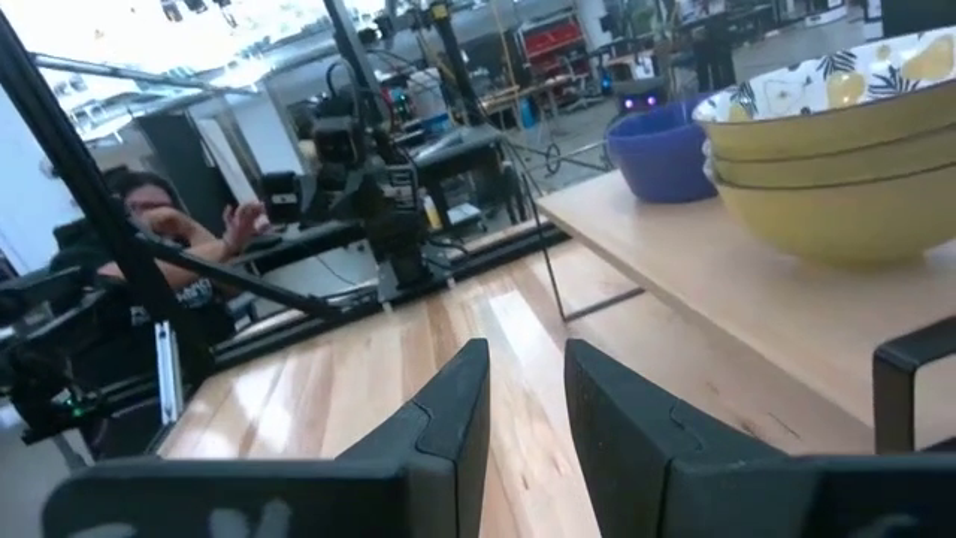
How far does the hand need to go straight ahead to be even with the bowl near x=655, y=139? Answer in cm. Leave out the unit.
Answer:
26.5
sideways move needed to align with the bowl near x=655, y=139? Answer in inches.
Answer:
4.6 right
